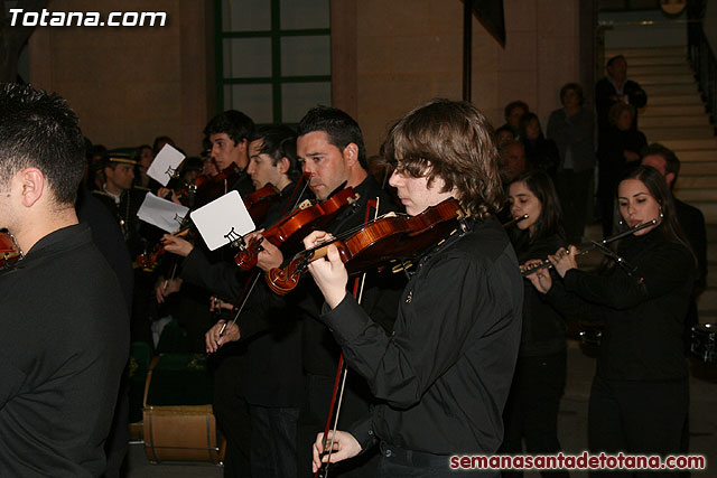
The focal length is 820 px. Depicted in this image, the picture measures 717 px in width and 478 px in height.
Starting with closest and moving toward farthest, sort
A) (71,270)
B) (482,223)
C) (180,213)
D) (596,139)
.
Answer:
(71,270) < (482,223) < (180,213) < (596,139)

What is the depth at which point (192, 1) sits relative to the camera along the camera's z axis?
11625 mm

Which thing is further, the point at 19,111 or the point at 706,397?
the point at 706,397

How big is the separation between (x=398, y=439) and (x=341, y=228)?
1.37 meters

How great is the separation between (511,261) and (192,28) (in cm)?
1019

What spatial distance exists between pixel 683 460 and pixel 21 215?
3265 millimetres

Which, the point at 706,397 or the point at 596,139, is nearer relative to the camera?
the point at 706,397

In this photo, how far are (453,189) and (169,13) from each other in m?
10.1

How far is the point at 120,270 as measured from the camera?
385 cm

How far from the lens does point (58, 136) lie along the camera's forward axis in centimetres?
206

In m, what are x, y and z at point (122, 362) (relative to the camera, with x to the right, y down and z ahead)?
(-0.61, 0.32, 2.10)

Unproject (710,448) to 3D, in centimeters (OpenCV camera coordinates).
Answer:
(249, 148, 579)

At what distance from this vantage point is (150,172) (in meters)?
5.35

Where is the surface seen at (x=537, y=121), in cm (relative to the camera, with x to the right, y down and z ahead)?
(197, -129, 900)

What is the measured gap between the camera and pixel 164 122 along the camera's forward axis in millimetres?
11711

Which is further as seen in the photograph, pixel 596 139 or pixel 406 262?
pixel 596 139

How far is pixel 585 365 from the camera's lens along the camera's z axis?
25.5 ft

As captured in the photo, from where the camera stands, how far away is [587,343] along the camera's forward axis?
4.48 m

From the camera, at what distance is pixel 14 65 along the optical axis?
29.2ft

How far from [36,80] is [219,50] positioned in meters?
2.65

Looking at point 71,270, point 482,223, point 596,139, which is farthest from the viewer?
point 596,139

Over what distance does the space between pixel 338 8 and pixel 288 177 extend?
23.8ft

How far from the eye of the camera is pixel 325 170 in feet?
12.8
